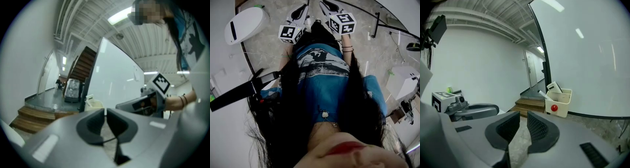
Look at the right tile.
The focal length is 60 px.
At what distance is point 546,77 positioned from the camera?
0.336 metres

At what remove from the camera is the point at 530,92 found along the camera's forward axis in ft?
7.902

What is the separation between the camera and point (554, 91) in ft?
0.913

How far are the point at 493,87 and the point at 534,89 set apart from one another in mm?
1866

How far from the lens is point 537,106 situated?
1497 millimetres

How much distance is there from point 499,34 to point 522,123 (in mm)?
2835

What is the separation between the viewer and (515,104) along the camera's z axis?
6.277 feet

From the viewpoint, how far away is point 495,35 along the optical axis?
1304mm

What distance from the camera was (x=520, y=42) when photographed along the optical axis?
6.936ft

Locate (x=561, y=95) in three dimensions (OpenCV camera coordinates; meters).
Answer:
(0.188, 0.058, 0.258)

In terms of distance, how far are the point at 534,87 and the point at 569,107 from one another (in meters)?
2.718

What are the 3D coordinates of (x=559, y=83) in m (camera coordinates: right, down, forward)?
(0.196, -0.001, 0.294)

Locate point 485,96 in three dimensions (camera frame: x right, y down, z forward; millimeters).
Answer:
(-932, 304, 1130)

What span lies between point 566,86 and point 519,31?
249.6 cm

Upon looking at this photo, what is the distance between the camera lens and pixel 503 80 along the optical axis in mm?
1601

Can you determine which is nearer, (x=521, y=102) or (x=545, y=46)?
(x=545, y=46)

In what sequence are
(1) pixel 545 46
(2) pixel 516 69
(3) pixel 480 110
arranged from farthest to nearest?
(2) pixel 516 69
(1) pixel 545 46
(3) pixel 480 110

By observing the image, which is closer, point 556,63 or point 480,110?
point 480,110

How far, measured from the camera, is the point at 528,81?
2.750 metres

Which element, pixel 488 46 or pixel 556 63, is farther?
pixel 488 46

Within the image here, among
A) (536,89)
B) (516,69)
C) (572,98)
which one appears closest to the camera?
(572,98)

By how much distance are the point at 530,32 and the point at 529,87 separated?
2.426 m

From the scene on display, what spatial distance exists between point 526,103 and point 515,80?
89.0 centimetres
